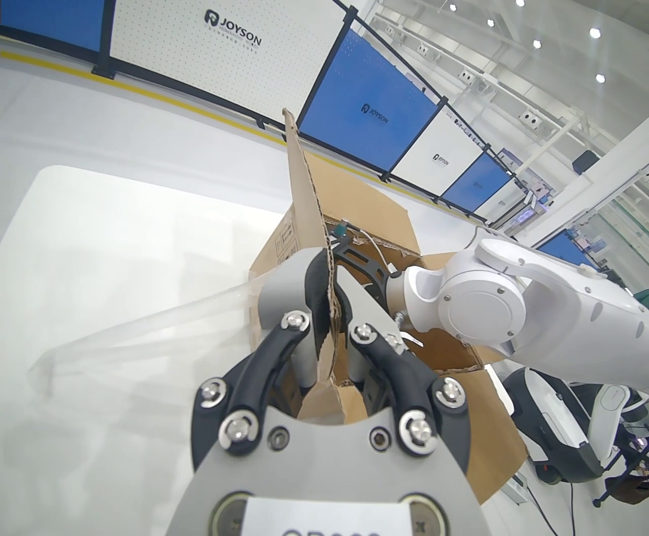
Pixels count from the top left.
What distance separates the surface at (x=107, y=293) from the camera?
0.30 m
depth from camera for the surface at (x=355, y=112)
2.45 m
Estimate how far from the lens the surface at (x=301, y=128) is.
2.41 m
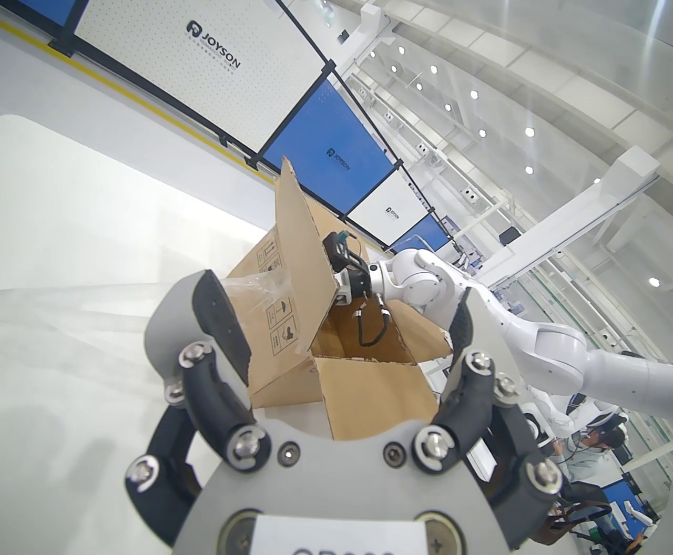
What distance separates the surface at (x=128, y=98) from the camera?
1.62 m
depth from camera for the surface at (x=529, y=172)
7.01 m
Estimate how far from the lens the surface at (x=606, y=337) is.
6.68 m
